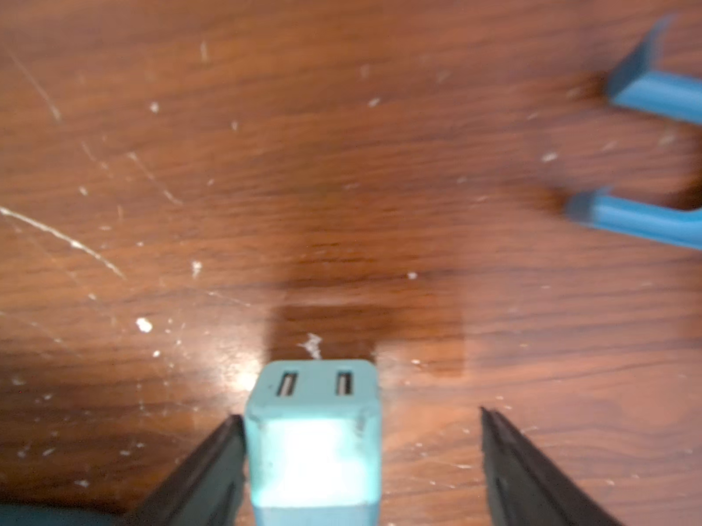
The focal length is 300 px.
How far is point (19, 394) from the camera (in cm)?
11.0
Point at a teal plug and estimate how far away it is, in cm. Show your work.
Position in the image: (313, 411)
Endpoints: (246, 442), (380, 442)
Apparent size = 380 − 246 = 134 px
Real size ≈ 3.6 cm
Depth = focal length × real size ÷ apparent size = 300 × 3.6 ÷ 134 = 8.1 cm
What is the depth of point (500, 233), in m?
0.10
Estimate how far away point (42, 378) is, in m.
0.11
